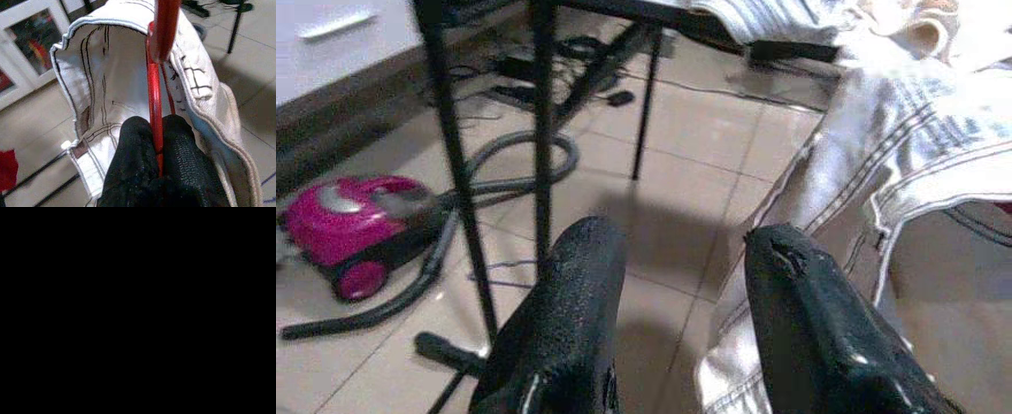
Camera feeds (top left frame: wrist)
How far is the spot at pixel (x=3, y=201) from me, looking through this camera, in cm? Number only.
82.3
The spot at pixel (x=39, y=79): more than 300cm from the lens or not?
No.
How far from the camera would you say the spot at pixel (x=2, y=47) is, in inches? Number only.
40.5
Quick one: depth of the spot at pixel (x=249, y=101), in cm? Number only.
99.1
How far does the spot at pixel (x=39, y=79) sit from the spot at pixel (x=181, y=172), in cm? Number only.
131.6
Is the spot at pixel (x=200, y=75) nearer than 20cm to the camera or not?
Yes.
